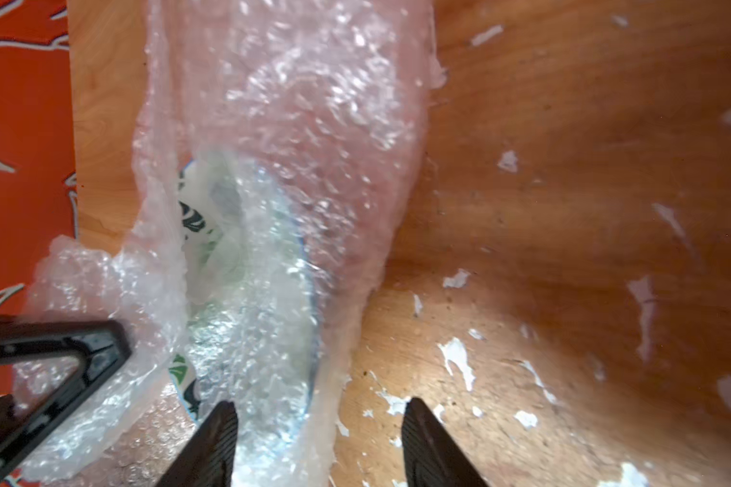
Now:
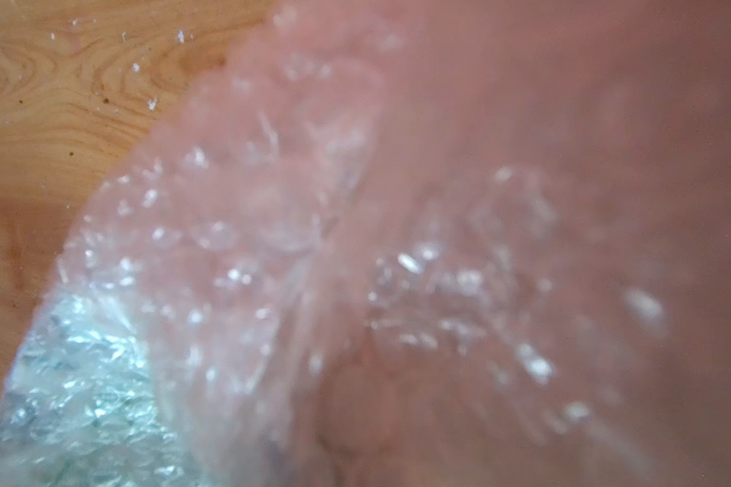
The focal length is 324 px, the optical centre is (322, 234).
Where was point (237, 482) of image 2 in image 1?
moved
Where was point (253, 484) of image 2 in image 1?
moved
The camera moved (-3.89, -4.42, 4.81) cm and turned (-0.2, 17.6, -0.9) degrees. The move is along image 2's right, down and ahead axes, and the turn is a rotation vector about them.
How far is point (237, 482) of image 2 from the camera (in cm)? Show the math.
Match in image 1: it moved, so can't triangulate
Estimated depth ≈ 6.5 cm
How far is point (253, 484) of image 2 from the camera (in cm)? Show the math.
Match in image 1: it moved, so can't triangulate
Estimated depth ≈ 6.5 cm
